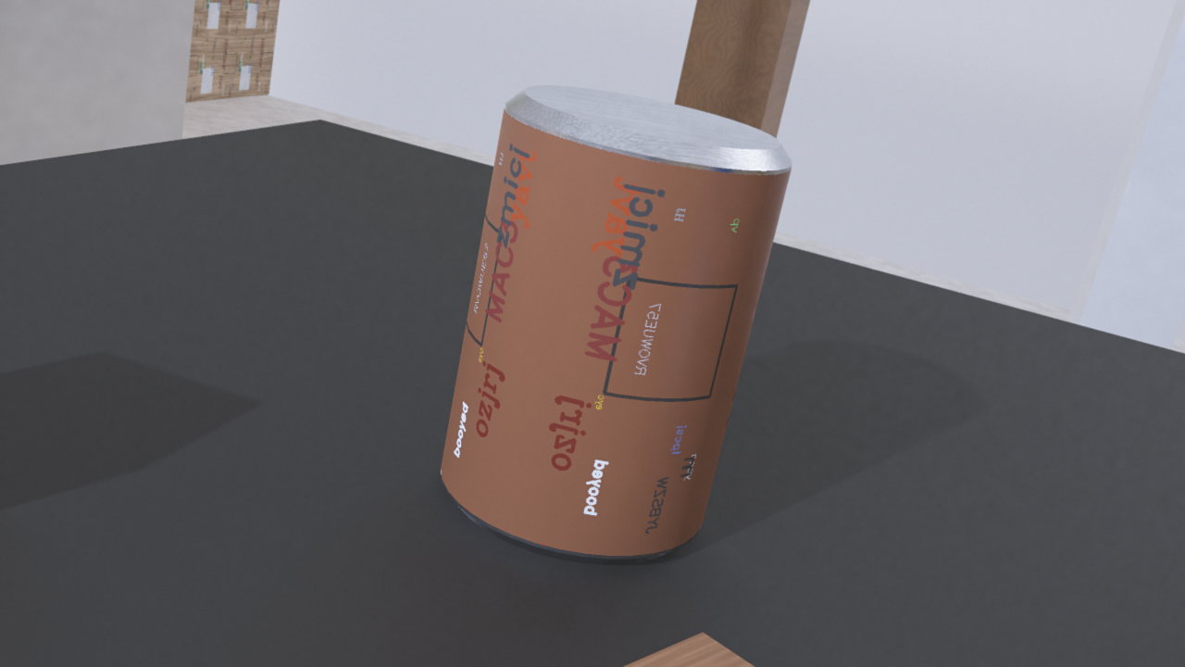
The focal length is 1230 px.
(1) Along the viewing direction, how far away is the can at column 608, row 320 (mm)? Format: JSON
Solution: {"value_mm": 290}
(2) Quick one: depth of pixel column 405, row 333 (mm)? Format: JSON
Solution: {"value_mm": 449}
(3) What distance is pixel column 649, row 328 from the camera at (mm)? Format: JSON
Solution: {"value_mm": 291}
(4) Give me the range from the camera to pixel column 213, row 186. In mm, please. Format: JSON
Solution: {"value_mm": 590}
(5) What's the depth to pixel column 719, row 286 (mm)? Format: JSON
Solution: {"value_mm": 294}
